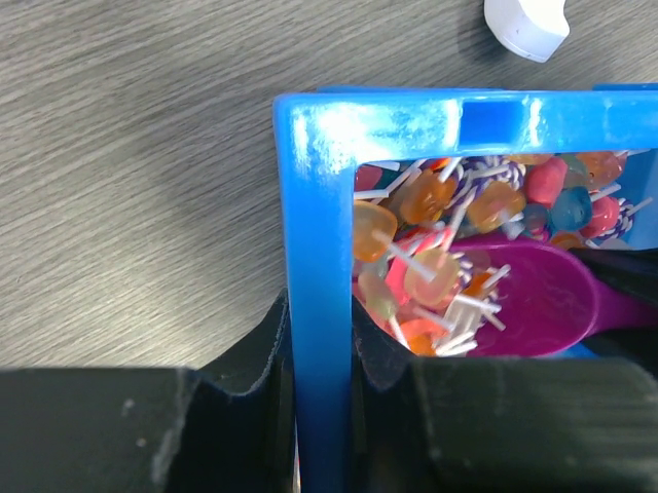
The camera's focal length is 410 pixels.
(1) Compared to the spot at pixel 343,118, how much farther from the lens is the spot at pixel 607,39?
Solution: 14.4 centimetres
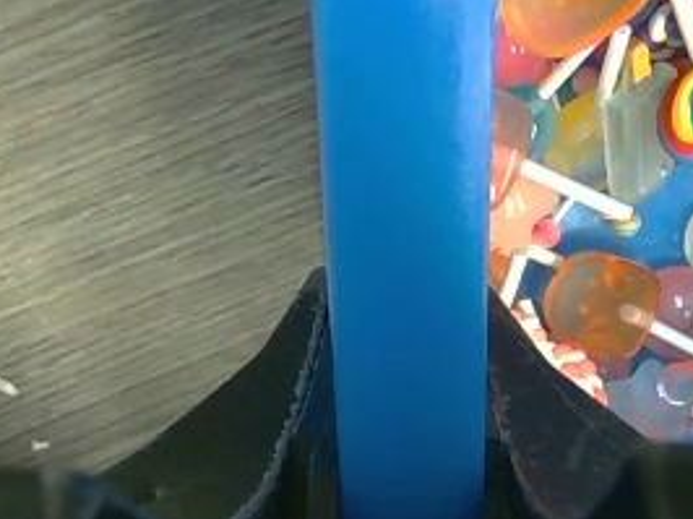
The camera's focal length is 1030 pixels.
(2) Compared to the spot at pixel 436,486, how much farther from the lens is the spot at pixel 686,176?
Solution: 10.1 centimetres
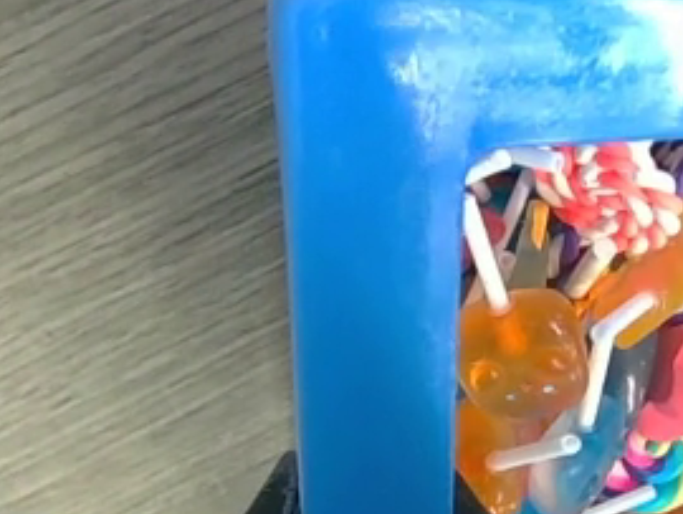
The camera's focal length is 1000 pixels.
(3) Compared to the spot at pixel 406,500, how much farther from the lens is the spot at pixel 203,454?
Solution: 11.8 centimetres
